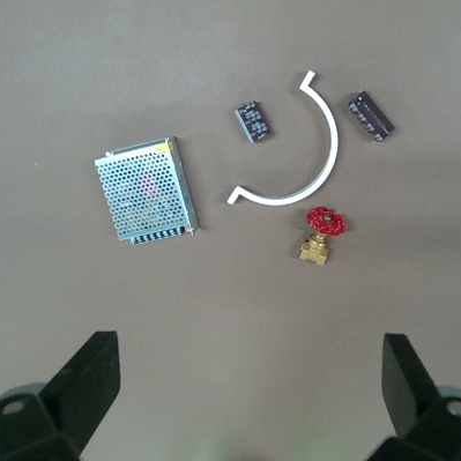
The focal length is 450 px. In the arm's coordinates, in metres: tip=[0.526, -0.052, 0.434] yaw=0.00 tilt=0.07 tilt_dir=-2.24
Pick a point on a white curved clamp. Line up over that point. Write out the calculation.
White curved clamp: pixel (294, 198)
Going straight down, the gripper lands at: (285, 187)
Error right in the picture: about 0.011 m
Error up in the picture: about -0.009 m
Picture right, in the arm's axes = (cos(yaw), sin(yaw)) = (cos(0.00), sin(0.00)) = (1.000, 0.000)
Picture up, in the arm's axes = (-sin(yaw), cos(yaw)) = (0.000, 1.000)
Move = error right * picture right + error up * picture up = 0.011 * (1.000, 0.000) + (-0.009) * (0.000, 1.000) = (0.011, -0.009) m
Goal = tip + move = (0.526, -0.052) + (0.011, -0.009) = (0.537, -0.061) m
Length of the move = sqrt(0.011^2 + (-0.009)^2) = 0.014 m
Lined up already (within 0.02 m)? 0.014 < 0.02, so yes
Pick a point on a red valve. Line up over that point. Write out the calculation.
Red valve: pixel (322, 218)
Going straight down, the gripper lands at: (285, 187)
Error right in the picture: about 0.048 m
Error up in the picture: about -0.036 m
Picture right, in the arm's axes = (cos(yaw), sin(yaw)) = (cos(0.00), sin(0.00)) = (1.000, 0.000)
Picture up, in the arm's axes = (-sin(yaw), cos(yaw)) = (0.000, 1.000)
Move = error right * picture right + error up * picture up = 0.048 * (1.000, 0.000) + (-0.036) * (0.000, 1.000) = (0.048, -0.036) m
Goal = tip + move = (0.526, -0.052) + (0.048, -0.036) = (0.574, -0.088) m
Length of the move = sqrt(0.048^2 + (-0.036)^2) = 0.060 m
Lined up already (within 0.02 m)? 0.060 >= 0.02, so no
